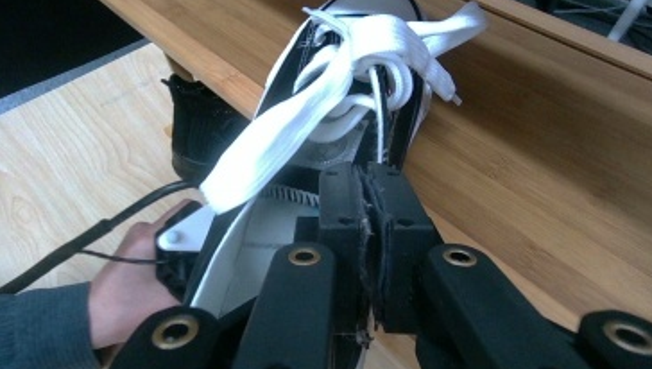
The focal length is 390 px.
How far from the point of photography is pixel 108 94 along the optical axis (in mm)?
532

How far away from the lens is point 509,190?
210mm

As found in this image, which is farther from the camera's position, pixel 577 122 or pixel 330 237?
pixel 577 122

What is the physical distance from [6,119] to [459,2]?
0.572 m

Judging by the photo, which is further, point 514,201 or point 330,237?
point 514,201

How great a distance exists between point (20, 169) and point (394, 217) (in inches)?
21.07

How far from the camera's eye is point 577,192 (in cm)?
20.9

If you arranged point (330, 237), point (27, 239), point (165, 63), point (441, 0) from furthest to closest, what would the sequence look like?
1. point (165, 63)
2. point (27, 239)
3. point (441, 0)
4. point (330, 237)

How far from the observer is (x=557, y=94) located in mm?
253

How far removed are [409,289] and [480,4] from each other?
0.305 meters

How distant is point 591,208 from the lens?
203 millimetres

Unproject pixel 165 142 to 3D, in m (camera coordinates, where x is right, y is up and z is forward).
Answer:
(-0.200, 0.053, 0.480)

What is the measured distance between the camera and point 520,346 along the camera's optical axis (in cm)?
5.3

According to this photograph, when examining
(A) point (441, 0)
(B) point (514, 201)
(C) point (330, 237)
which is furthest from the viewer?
(A) point (441, 0)

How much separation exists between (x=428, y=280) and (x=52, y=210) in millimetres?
478

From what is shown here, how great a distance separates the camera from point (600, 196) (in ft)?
0.679

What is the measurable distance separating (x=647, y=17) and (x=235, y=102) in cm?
202.0

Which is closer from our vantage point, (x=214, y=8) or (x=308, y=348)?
(x=308, y=348)

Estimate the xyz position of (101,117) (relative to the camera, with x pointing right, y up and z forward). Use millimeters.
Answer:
(-298, 89, 505)

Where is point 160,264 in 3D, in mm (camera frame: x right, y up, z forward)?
(-124, -60, 290)

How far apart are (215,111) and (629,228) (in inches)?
12.37

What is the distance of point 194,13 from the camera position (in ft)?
1.017

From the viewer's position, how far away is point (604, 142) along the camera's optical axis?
22.9cm
